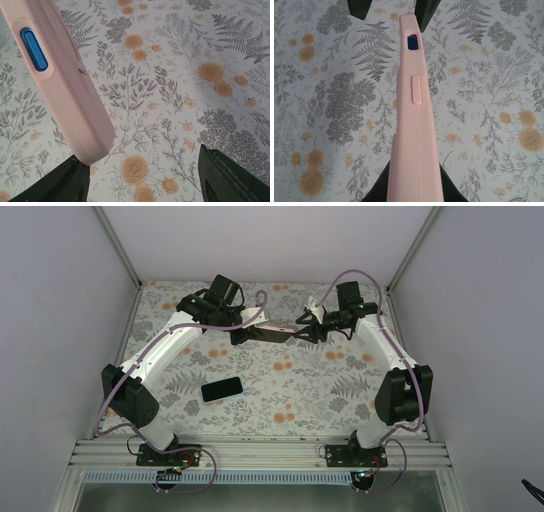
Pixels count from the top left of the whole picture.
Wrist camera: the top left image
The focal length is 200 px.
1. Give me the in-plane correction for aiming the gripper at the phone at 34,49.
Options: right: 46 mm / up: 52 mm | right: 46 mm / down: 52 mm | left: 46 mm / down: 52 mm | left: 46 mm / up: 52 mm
left: 46 mm / up: 52 mm
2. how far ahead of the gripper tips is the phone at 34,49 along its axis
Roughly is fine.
8 mm.
